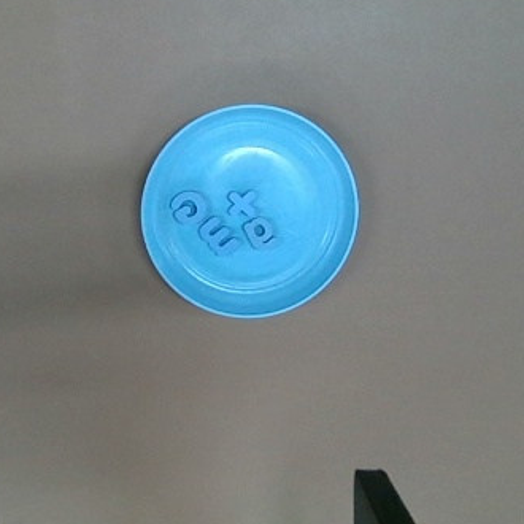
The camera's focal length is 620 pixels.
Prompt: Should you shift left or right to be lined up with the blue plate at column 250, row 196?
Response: Right

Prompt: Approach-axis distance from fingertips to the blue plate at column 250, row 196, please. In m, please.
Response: 0.417 m

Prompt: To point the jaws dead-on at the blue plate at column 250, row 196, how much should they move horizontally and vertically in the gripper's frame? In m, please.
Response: Right by 0.049 m, then up by 0.069 m

